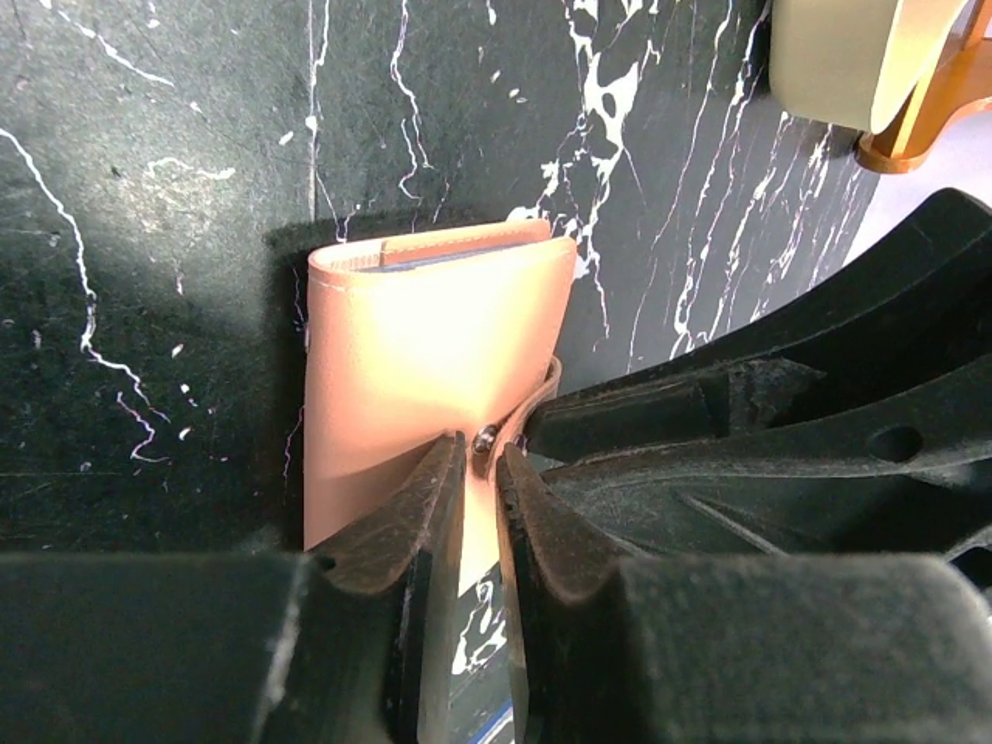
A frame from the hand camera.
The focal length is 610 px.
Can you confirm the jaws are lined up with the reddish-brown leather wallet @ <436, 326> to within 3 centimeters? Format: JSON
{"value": false}
